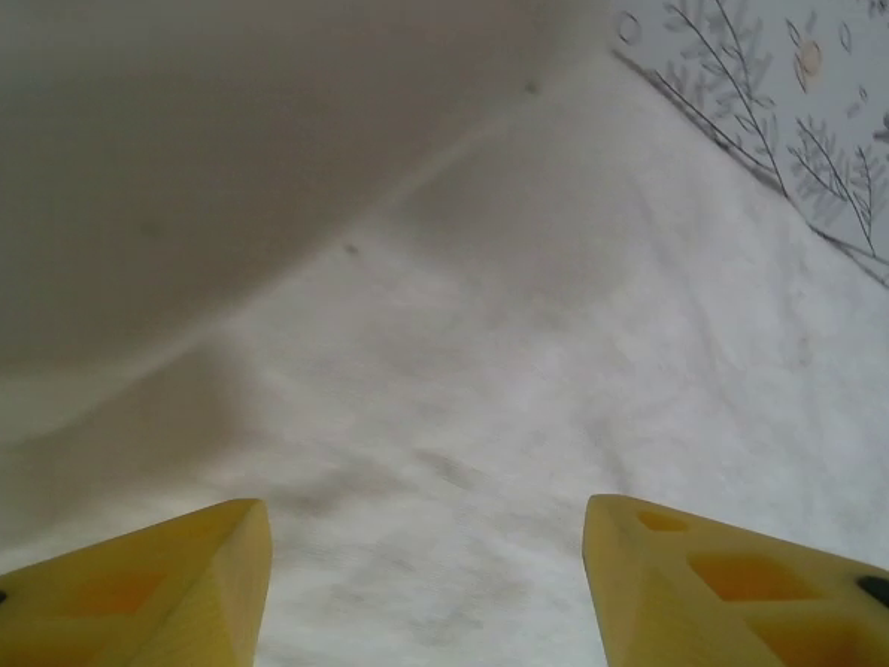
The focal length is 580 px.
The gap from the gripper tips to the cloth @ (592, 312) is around 6.7 centimetres.
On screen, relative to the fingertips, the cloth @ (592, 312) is higher.
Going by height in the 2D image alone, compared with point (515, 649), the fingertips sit higher.
